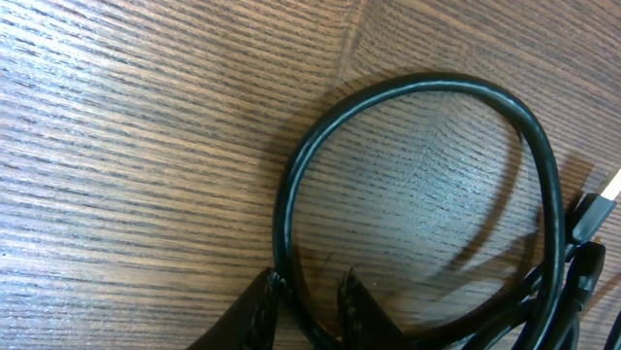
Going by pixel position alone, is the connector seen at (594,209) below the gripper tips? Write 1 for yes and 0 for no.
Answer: 0.
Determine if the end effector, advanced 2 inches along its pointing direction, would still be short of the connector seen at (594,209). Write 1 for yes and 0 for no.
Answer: 0
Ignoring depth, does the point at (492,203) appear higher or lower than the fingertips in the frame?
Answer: In the frame, the point at (492,203) appears higher than the fingertips.
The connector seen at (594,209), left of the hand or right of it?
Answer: Right, no doubt.
